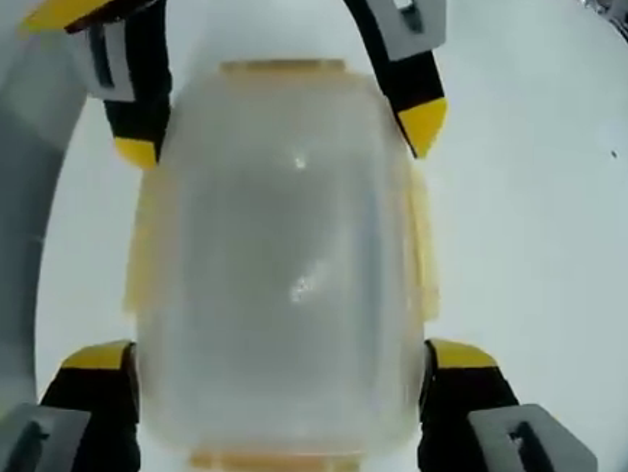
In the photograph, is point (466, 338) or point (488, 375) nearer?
point (488, 375)

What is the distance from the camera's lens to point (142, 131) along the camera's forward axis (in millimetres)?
112

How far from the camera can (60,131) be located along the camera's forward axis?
0.200 meters

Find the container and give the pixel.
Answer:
(279, 264)

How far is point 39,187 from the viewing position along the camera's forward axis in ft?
0.619

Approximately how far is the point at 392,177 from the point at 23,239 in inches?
11.28

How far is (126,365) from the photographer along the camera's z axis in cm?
7.7

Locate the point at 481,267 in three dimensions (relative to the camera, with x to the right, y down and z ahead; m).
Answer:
(0.116, 0.024, 0.189)

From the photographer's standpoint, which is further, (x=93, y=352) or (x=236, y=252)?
(x=236, y=252)

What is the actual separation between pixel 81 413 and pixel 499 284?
0.760 feet

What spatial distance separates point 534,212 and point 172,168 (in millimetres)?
261

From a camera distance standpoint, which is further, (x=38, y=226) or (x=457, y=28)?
(x=457, y=28)

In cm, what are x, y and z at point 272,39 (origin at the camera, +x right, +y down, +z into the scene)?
(-3.3, -17.4, 23.1)

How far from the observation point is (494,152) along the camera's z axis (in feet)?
0.704

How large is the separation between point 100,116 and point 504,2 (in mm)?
558

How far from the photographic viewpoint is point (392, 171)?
0.153 metres

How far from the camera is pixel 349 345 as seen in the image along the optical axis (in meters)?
0.136

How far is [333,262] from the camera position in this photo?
145 millimetres
